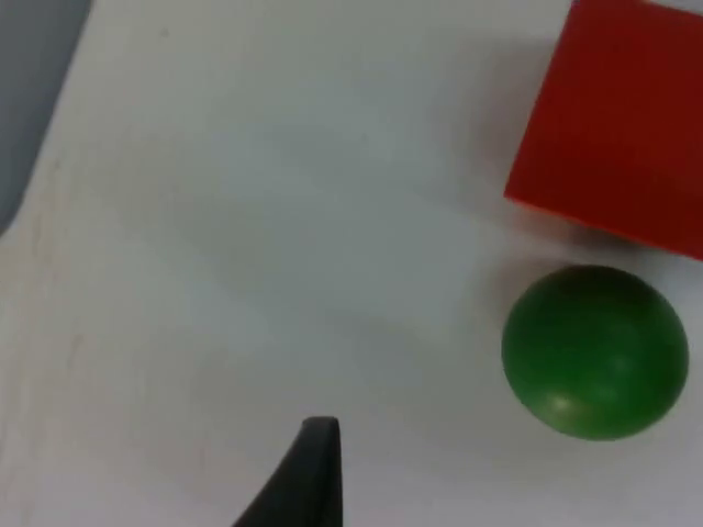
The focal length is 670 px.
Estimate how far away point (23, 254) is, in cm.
25.7
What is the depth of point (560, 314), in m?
0.164
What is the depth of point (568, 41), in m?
0.153
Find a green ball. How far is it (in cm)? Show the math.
Pixel: (594, 352)
Endpoints: (594, 266), (594, 440)
Span in pixels = 440 − 266 = 174 px
Real span ≈ 4.3 cm
Distance from the camera = focal length × real span / span in pixels = 670 × 4.3 / 174 = 16.6 cm
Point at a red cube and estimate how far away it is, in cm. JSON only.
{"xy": [614, 120], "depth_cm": 15.0}
